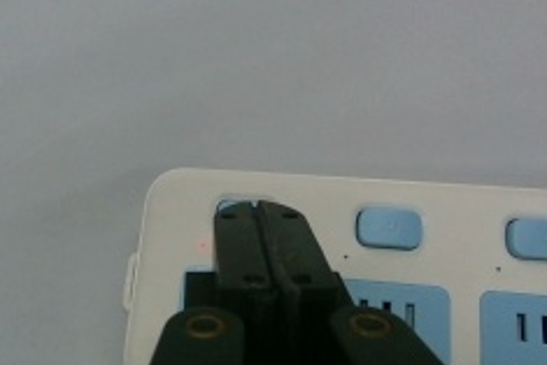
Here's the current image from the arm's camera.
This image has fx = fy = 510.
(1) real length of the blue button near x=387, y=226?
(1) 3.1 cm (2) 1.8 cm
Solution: 2
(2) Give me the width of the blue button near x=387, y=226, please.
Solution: 1.2 cm.
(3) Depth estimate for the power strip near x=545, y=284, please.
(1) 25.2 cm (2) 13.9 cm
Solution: 2
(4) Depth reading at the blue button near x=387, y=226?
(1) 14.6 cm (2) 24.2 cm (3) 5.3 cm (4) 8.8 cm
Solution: 1
